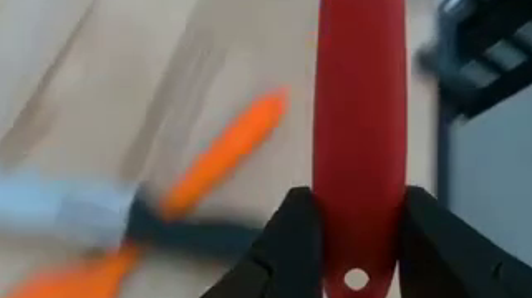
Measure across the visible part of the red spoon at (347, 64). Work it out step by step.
True size ≈ 1.5 cm
Opposite edges: (317, 64), (405, 64)
Apparent size = 405 − 317 = 88 px
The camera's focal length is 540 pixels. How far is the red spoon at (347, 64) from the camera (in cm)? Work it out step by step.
Distance = focal length × true size ÷ apparent size = 540 × 1.5 ÷ 88 = 9.2 cm
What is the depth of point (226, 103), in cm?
28.4
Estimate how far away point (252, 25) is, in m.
0.324
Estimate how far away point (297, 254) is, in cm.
7.5
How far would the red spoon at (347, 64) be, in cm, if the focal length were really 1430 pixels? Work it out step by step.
Distance = focal length × true size ÷ apparent size = 1430 × 1.5 ÷ 88 = 24.4 cm
